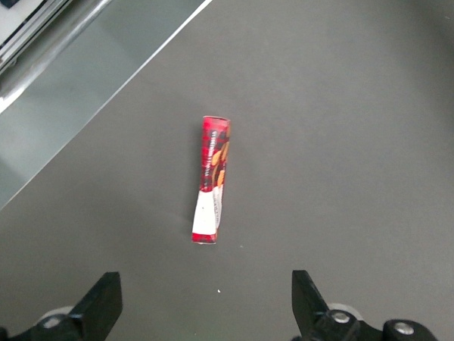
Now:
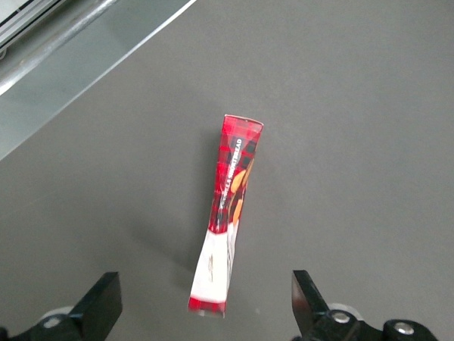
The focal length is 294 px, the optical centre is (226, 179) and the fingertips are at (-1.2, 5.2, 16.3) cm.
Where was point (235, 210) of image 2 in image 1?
[218, 178]
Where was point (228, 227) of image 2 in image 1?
[214, 189]
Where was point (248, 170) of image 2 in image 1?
[224, 150]
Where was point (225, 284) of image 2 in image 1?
[214, 224]
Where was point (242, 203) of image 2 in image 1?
[224, 173]
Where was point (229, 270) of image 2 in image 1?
[217, 216]
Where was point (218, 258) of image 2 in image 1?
[207, 207]
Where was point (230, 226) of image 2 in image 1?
[215, 188]
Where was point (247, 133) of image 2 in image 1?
[219, 127]
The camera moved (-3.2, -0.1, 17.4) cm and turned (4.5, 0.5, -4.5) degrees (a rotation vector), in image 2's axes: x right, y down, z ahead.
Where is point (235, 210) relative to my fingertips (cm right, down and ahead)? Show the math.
In image 1: (218, 178)
Lens distortion: small
With the camera's turn undone = (218, 178) rotated by (-4.5, -0.5, 4.5) degrees = (215, 200)
Disparity in x = 215 − 235 = -20 px
Pixels from centre = 215 − 226 = -11 px
Depth = (focal length × move right − pixels from centre × move ahead) ÷ disparity = (294 × (-3.2) − (-11) × 17.4) ÷ (-20) = (-940.8 − (-191.4)) ÷ (-20) = -749.4 ÷ (-20) = 37.5 cm
Right of the camera = (x − centre x) × depth ÷ focal length = (235 − 226) × 37.5 ÷ 294 = 1.1 cm
Down from the camera = (y − centre y) × depth ÷ focal length = (210 − 179) × 37.5 ÷ 294 = 4.0 cm
From the fingertips = (right, down, depth) − fingertips = (1.1, 4.0, 37.5) − (-1.2, 5.2, 16.3) = (2.3, -1.2, 21.2) cm
Would closing now pinch that exact spot? no
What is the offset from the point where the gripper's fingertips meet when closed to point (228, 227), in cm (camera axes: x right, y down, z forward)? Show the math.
In image 1: (214, 189)
Lens distortion: small
With the camera's turn undone = (214, 189) rotated by (-4.5, -0.5, 4.5) degrees = (210, 211)
Disparity in x = 210 − 228 = -18 px
Pixels from centre = 210 − 226 = -16 px
Depth = (focal length × move right − pixels from centre × move ahead) ÷ disparity = (294 × (-3.2) − (-16) × 17.4) ÷ (-18) = (-940.8 − (-278.4)) ÷ (-18) = -662.4 ÷ (-18) = 36.8 cm
Right of the camera = (x − centre x) × depth ÷ focal length = (228 − 226) × 36.8 ÷ 294 = 0.3 cm
Down from the camera = (y − centre y) × depth ÷ focal length = (227 − 179) × 36.8 ÷ 294 = 6.0 cm
From the fingertips = (right, down, depth) − fingertips = (0.3, 6.0, 36.8) − (-1.2, 5.2, 16.3) = (1.5, 0.8, 20.5) cm
Would closing now pinch that exact spot? no
